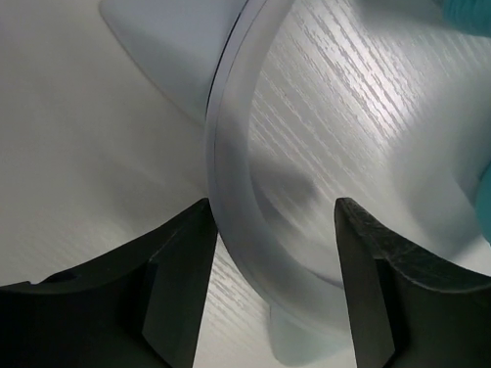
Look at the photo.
Operator: How far must the arm move sideways so the gripper is aligned with the pointed white ear seen at (173, 23) (centimetres)?
Robot: 2.9 centimetres left.
Operator: By how much should the gripper move forward to bring its tips level with the pointed white ear seen at (173, 23) (centimetres)?
Robot: 2.3 centimetres forward.
